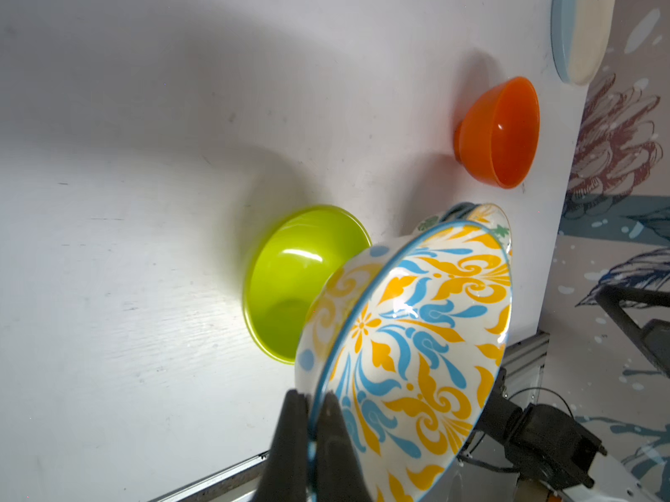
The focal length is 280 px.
From the lens, the spot at pixel <136, 142> is about 170 mm away.
Looking at the spot at pixel <388, 88> and the spot at pixel <490, 427>, what sits nearer the lens is the spot at pixel <388, 88>.
Of the spot at pixel <206, 322> and the spot at pixel <385, 432>, the one nearer the lens is the spot at pixel <385, 432>.
The spot at pixel <179, 237> lies at roughly 195 mm from the camera.
The spot at pixel <490, 427> and the spot at pixel <179, 237> are 504 mm apart.
From the lens, the spot at pixel <235, 484> is about 268 mm away.
